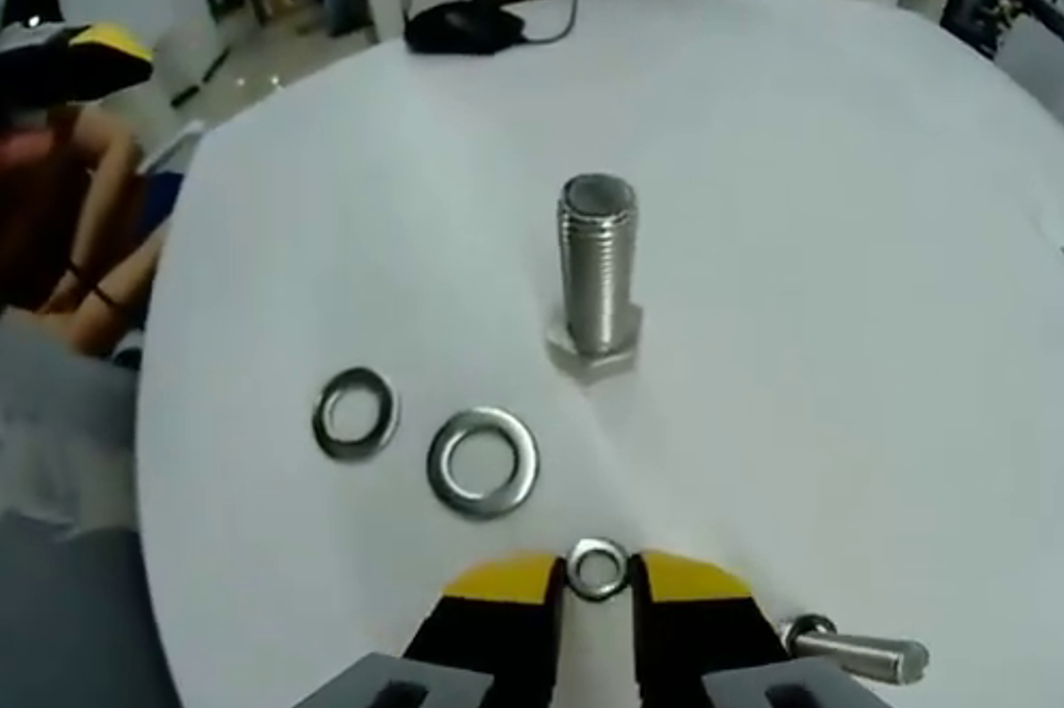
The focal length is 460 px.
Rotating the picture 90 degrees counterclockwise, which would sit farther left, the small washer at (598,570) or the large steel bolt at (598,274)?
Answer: the large steel bolt
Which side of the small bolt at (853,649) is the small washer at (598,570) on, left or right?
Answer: left
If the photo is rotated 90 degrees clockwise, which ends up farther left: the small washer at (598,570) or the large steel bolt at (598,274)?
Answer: the small washer
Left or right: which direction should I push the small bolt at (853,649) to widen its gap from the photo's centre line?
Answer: right
